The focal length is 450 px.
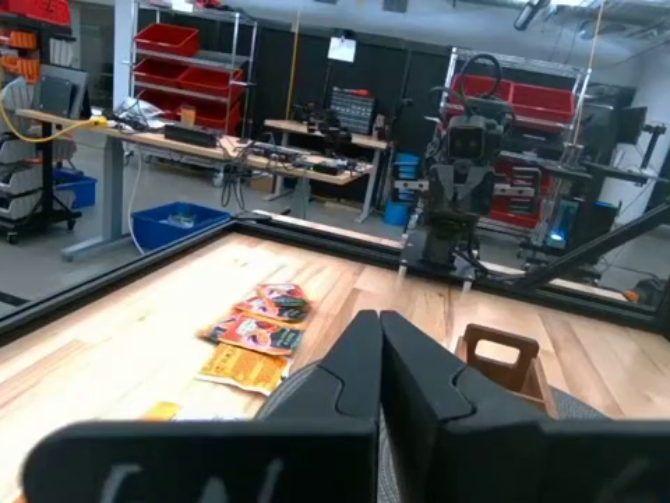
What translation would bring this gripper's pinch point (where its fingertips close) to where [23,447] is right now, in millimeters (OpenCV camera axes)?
(-217, 110, 187)

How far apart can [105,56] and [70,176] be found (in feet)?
8.805

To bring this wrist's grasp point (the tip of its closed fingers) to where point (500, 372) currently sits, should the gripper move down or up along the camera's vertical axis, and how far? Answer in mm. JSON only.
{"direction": "down", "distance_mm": 98}

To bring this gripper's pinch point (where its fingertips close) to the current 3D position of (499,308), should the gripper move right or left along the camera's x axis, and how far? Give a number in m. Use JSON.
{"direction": "right", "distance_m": 0.238}

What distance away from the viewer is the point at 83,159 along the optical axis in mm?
3764

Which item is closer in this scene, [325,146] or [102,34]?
[325,146]

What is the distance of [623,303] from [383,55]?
4413 millimetres

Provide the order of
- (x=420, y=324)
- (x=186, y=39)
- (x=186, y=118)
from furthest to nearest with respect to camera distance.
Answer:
(x=186, y=39), (x=186, y=118), (x=420, y=324)

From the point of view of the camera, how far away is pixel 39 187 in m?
2.742

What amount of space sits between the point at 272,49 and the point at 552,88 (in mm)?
2863

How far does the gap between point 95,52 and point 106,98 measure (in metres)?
0.511

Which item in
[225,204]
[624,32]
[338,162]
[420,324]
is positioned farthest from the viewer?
[624,32]

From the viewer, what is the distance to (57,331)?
428 mm

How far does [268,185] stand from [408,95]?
5.643ft

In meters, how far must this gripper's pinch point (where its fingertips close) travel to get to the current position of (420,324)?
0.488

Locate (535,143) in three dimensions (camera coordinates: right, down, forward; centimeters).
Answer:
(185.3, -100.0, 415.3)

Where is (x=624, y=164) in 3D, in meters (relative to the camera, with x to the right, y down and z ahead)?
(2.428, -0.731, 3.740)

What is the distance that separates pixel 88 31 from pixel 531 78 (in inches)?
189.48

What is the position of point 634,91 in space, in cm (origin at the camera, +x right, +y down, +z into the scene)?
(282.9, -150.9, 421.5)

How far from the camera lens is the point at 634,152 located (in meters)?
3.721

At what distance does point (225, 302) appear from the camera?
0.549 meters

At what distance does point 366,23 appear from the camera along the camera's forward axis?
15.262 feet

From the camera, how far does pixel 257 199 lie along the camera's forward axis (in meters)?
4.128

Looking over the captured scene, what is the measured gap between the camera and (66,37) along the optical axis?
8.429ft

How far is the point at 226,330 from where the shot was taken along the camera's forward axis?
0.476 metres

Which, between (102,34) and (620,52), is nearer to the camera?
(620,52)

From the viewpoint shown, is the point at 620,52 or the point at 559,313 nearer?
the point at 559,313
